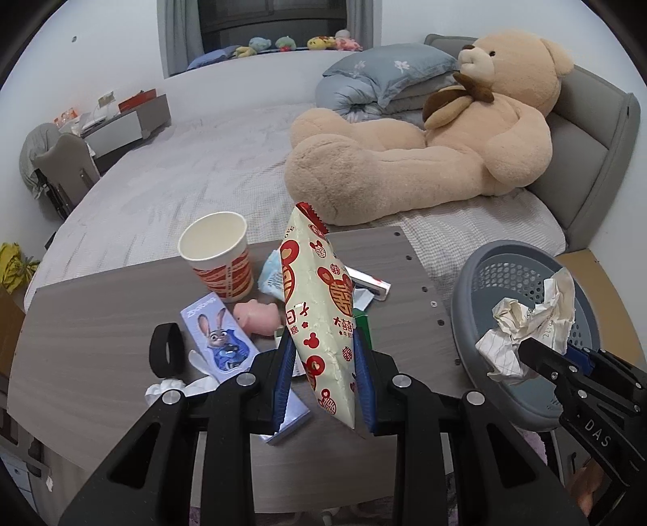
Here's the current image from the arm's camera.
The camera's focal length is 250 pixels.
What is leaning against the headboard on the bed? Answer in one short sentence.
It is a teddy bear.

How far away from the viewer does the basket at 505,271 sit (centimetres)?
31.4 cm

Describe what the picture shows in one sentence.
A robot's grippers hold a cream packet with red designs over a grey table with various small items, while another gripper holds crumpled paper over a bin, with a bed in the background.

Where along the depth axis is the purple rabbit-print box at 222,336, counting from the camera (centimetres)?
20.1 cm

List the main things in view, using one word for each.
Packet, grippers, table, cup, box, paper, bin, bed, pillow, bear, chair, curtains

